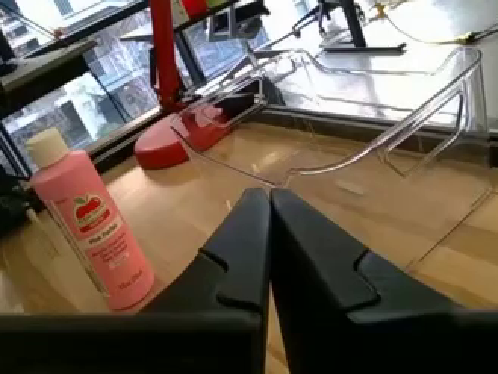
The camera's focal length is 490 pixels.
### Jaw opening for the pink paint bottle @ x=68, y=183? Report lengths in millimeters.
46 mm

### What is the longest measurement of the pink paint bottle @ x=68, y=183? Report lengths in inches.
6 in

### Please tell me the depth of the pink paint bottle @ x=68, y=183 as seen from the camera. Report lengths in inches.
15 in

